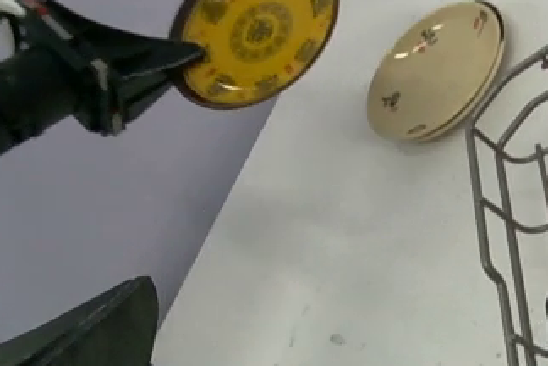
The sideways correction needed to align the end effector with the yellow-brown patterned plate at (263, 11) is 6.8 cm left.
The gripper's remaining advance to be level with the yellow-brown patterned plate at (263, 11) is 35.2 cm.
